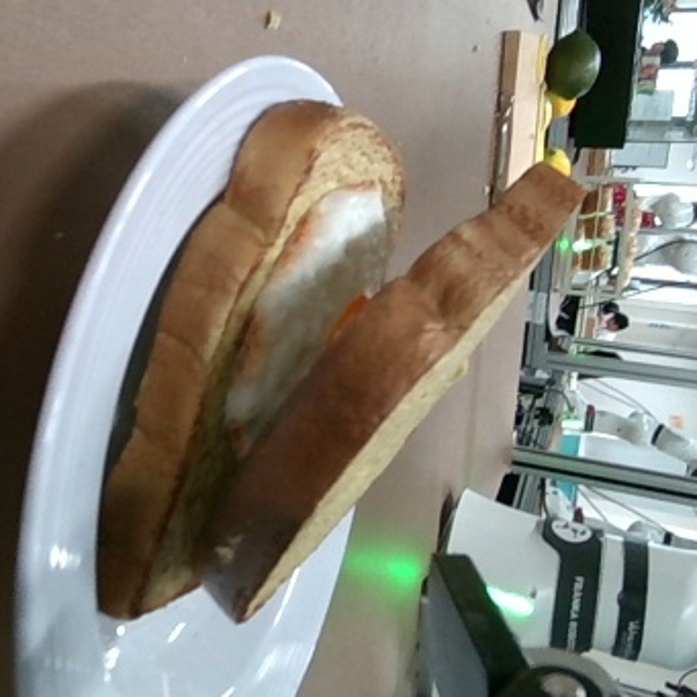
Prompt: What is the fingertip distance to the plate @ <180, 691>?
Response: 7.6 cm

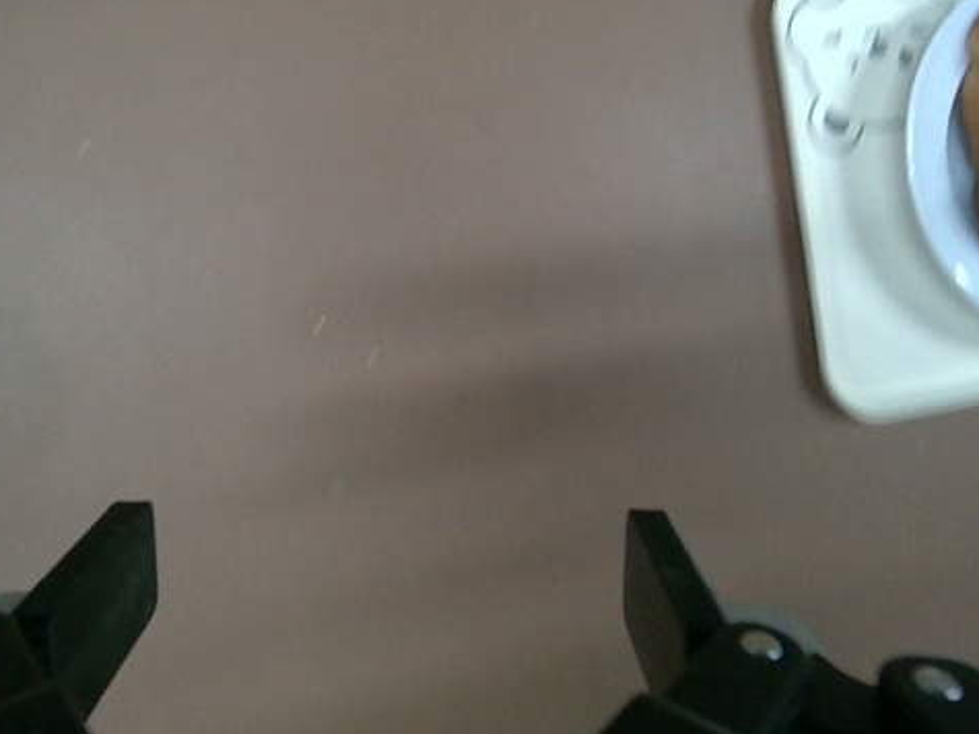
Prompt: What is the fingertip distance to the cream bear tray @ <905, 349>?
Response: 41.9 cm

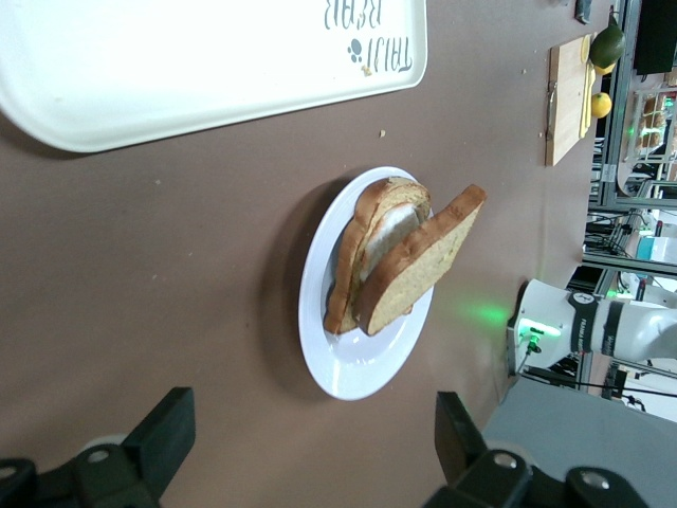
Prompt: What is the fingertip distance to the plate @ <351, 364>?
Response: 22.6 cm

